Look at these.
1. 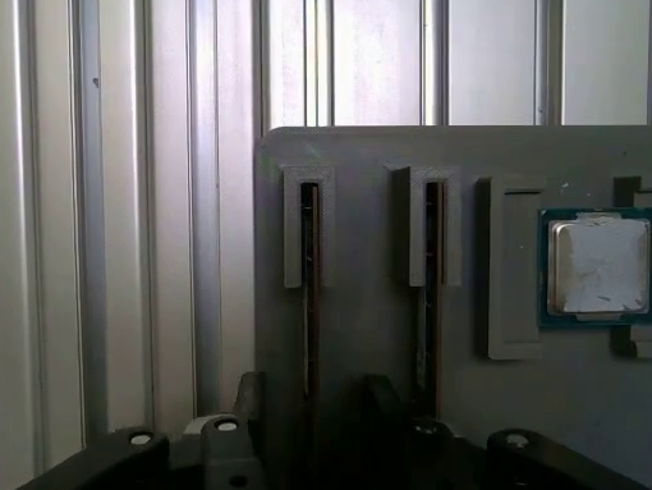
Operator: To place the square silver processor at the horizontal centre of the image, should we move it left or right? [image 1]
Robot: Left
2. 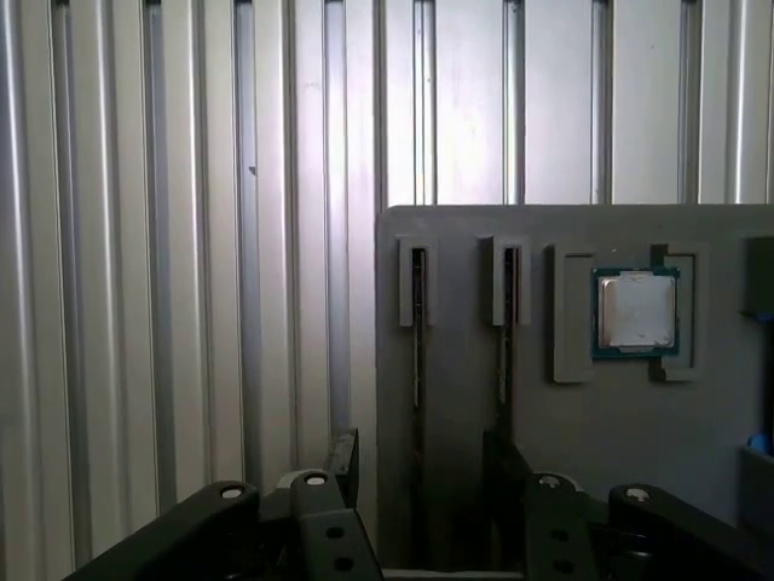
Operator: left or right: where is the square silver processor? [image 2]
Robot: Right
